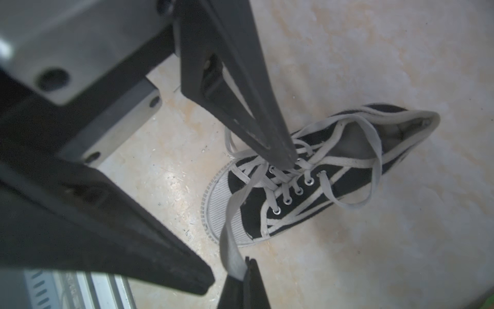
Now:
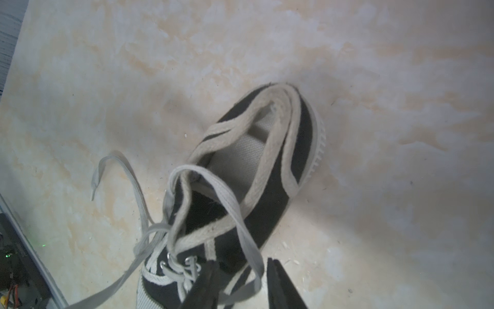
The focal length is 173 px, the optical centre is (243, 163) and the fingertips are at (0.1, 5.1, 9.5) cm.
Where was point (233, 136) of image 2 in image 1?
[388, 121]
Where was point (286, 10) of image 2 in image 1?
[403, 71]
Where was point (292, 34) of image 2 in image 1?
[400, 88]
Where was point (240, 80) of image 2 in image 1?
[353, 90]
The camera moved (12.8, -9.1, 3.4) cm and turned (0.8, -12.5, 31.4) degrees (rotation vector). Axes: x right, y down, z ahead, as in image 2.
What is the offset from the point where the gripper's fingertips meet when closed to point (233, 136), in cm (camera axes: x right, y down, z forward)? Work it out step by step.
Match in image 1: (388, 121)
Lens distortion: small
Without the rotation = (388, 121) rotated by (-0.8, 12.5, -31.4) degrees = (407, 19)
Shift in x = 407 - 233 = 174 px
Pixels from centre = 407 - 243 = 164 px
Depth = (focal length * move right - pixels from centre * move ahead) / shift = (173 * 12.8 - 164 * 3.4) / 174 = (2214.4 - 557.6) / 174 = 1656.8 / 174 = 9.5 cm
Right of the camera = (x - centre x) * depth / focal length = (233 - 243) * 9.5 / 173 = -0.5 cm
Down from the camera = (y - centre y) * depth / focal length = (136 - 163) * 9.5 / 173 = -1.5 cm
From the fingertips = (right, down, depth) - fingertips = (-0.5, -1.5, 9.5) - (0.1, 5.1, 9.5) = (-0.6, -6.6, 0.0) cm
Is that point where the fingertips would close? no
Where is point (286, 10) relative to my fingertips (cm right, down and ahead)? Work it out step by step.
Match in image 1: (403, 71)
Lens distortion: small
Without the rotation = (403, 71) rotated by (-0.8, 12.5, -31.4) degrees = (390, -41)
Shift in x = 390 - 286 = 104 px
Pixels from centre = 390 - 243 = 147 px
Depth = (focal length * move right - pixels from centre * move ahead) / shift = (173 * 12.8 - 147 * 3.4) / 104 = (2214.4 - 499.8) / 104 = 1714.6 / 104 = 16.5 cm
Right of the camera: about 4.1 cm
Down from the camera: about -13.7 cm
From the fingertips = (right, down, depth) - fingertips = (4.1, -13.7, 16.5) - (0.1, 5.1, 9.5) = (4.0, -18.8, 7.0) cm
Is that point where the fingertips would close? no
